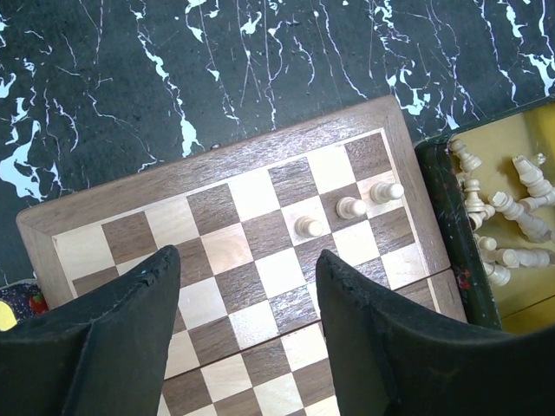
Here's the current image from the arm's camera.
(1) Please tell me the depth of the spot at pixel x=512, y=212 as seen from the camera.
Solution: The z-distance from the camera to the spot at pixel x=512, y=212 is 0.320m.
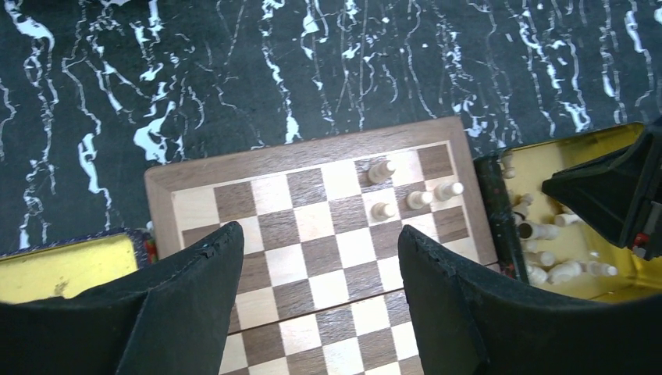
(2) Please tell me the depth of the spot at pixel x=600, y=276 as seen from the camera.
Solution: The z-distance from the camera to the spot at pixel x=600, y=276 is 0.350m.
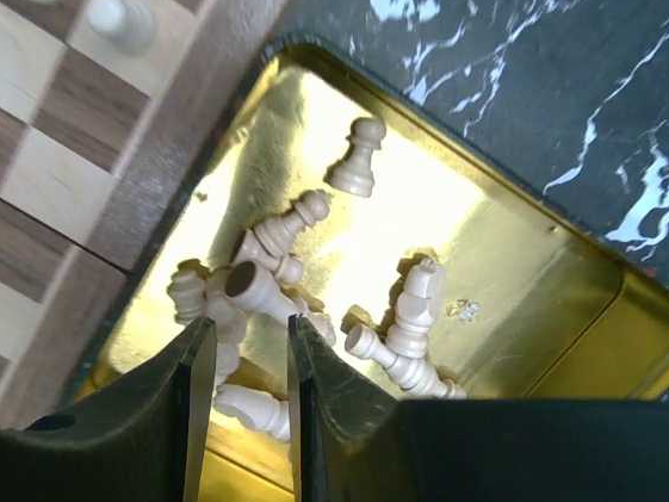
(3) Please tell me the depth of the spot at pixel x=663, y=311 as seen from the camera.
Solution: The z-distance from the camera to the spot at pixel x=663, y=311 is 0.196m.
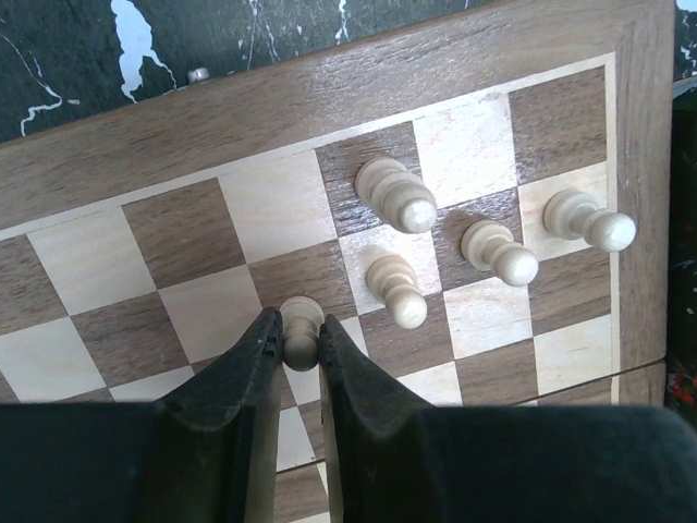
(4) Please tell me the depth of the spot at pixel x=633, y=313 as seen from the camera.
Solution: The z-distance from the camera to the spot at pixel x=633, y=313 is 0.186m.
